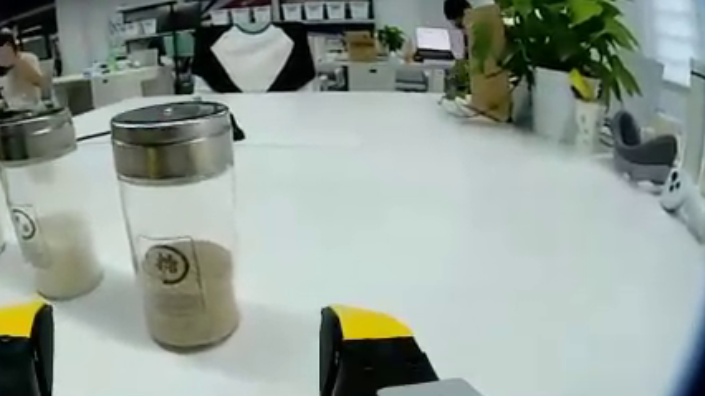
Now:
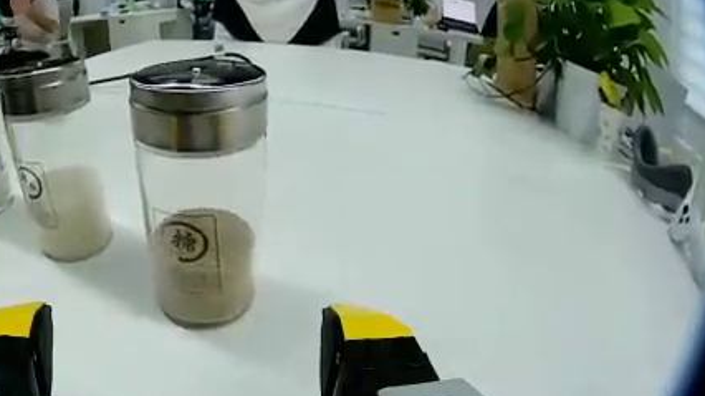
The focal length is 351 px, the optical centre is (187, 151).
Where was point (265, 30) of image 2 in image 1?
[244, 81]
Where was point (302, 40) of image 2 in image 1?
[279, 87]
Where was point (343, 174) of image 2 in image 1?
[322, 206]
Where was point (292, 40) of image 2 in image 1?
[270, 88]
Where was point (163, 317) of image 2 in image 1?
[152, 343]
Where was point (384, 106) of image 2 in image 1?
[361, 140]
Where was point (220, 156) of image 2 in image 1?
[193, 182]
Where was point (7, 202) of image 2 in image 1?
[0, 249]
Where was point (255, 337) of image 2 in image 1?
[243, 356]
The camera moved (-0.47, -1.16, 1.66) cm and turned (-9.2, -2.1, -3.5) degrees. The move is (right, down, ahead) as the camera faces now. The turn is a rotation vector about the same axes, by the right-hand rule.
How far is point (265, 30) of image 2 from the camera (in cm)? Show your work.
Same point in image 1: (244, 81)
Lens distortion: too large to triangulate
Depth by eye ≈ 119.6 cm
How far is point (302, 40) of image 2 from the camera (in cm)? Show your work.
Same point in image 1: (279, 87)
Lens distortion: too large to triangulate
Depth by eye ≈ 116.4 cm
